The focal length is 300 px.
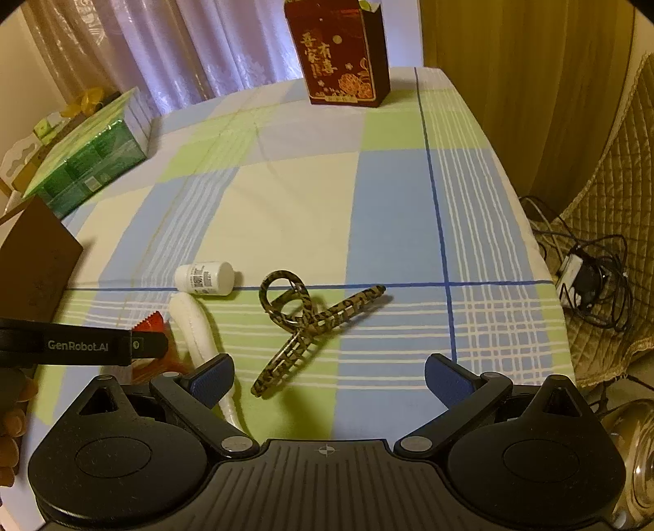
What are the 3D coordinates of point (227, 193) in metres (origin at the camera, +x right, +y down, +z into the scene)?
(-0.112, -0.102, 0.327)

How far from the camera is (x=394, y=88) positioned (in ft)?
1.328

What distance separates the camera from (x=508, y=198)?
0.820 ft

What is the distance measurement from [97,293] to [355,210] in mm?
309

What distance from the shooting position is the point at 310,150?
34.1 centimetres

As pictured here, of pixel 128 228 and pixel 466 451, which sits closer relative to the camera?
pixel 466 451

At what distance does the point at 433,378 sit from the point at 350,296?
11.3 cm

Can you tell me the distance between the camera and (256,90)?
50.2 cm

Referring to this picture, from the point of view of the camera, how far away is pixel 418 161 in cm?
29.8

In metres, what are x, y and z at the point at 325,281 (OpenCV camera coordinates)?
(0.000, -0.001, 0.239)

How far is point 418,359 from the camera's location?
0.630 ft

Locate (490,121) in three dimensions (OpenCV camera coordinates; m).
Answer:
(0.352, -0.344, 0.519)

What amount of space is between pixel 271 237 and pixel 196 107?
474 millimetres

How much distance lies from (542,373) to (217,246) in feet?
0.976

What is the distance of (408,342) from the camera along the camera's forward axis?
7.88 inches

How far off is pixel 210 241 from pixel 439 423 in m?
0.277

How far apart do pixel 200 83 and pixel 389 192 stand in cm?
144.3

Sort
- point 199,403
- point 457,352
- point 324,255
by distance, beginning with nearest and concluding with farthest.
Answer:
point 199,403
point 457,352
point 324,255

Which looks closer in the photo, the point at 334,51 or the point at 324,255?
the point at 324,255

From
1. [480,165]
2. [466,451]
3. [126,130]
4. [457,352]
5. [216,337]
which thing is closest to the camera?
[466,451]

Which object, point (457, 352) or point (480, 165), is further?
point (480, 165)

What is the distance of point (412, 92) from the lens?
38.7 cm

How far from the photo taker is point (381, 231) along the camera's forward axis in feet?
0.837
